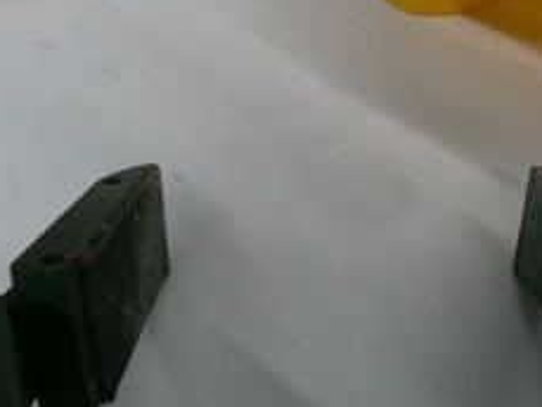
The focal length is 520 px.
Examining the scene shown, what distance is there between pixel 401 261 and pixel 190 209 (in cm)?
4.6

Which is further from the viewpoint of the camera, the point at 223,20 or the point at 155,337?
the point at 223,20

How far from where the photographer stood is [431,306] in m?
0.10

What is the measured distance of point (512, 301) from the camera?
102 mm

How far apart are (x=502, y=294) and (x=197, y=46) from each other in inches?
3.71

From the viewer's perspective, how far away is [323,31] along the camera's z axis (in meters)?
0.14

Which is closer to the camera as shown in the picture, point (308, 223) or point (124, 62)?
point (308, 223)

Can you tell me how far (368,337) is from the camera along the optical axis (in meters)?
0.10

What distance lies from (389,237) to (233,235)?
33 millimetres

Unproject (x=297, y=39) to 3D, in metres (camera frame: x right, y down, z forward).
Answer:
(0.007, -0.043, 0.134)

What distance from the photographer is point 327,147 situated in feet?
0.39

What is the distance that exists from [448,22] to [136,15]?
3.33 inches

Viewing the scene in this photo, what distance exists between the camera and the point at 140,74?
130 mm

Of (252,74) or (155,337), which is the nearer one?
(155,337)

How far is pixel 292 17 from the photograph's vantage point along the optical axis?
0.448 feet

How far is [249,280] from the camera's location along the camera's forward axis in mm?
106

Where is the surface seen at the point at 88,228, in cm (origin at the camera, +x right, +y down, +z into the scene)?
(-2.4, 0.3, 7.1)

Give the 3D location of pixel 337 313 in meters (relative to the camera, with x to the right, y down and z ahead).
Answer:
(0.013, 0.022, 0.102)

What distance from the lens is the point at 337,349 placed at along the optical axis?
0.326ft

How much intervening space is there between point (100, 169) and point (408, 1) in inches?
3.55
